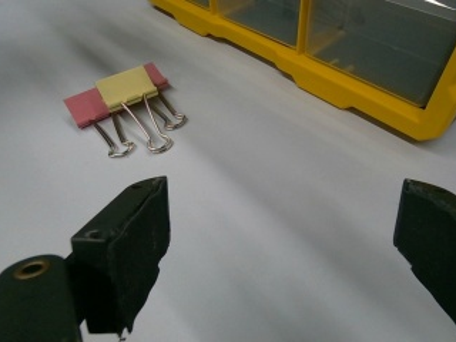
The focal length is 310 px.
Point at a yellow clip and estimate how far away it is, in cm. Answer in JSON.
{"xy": [123, 89], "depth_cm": 25.1}
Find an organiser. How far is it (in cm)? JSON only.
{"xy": [395, 59], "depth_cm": 22.0}
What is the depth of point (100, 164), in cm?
23.7
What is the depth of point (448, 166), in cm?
21.6
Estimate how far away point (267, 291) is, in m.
0.17
